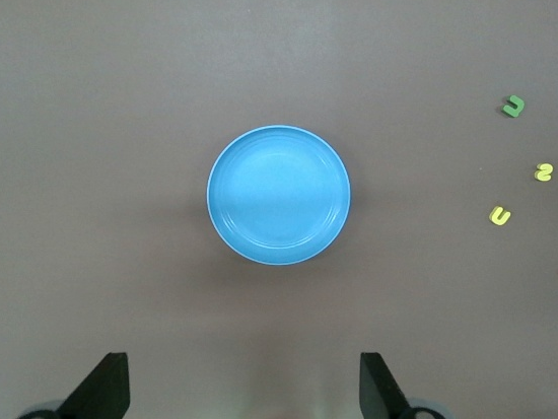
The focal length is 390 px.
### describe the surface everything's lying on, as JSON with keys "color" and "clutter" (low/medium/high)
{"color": "grey-brown", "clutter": "low"}

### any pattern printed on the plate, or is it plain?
plain, no printed pattern

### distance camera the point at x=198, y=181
roughly 557 mm

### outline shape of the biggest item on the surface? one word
round

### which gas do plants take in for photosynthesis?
carbon dioxide

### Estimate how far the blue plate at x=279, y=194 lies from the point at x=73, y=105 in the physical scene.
roughly 307 mm

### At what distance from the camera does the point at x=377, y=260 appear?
roughly 593 mm

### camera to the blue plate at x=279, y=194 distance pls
roughly 559 mm

